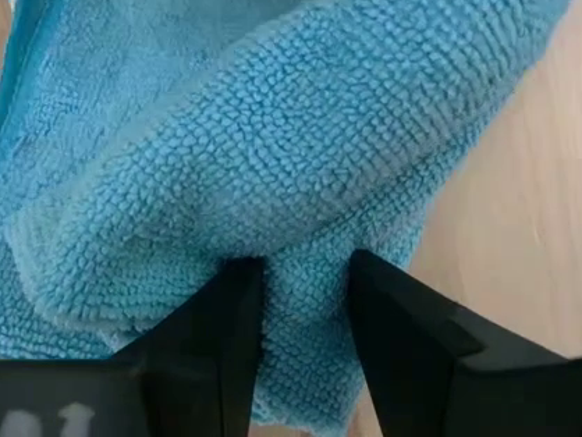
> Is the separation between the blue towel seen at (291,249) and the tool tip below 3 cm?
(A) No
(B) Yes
B
